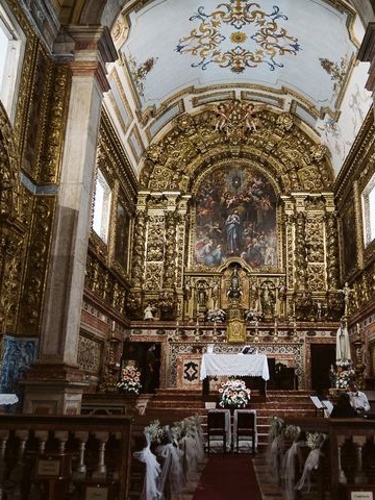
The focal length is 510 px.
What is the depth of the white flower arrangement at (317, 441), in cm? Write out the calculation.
Endpoints: (306, 438), (326, 438)
True size ~ 22.4 cm
Size in pixels = 326 - 306 = 20 px
Depth = focal length * true size / size in pixels = 510 * 22.4 / 20 = 571.2 cm
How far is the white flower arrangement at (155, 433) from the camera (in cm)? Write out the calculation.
Endpoints: (148, 439), (163, 425)
True size ~ 25.9 cm
Size in pixels = sqrt((163 - 148)**2 + (439 - 425)**2) = 21 px
Depth = focal length * true size / size in pixels = 510 * 25.9 / 21 = 629.0 cm
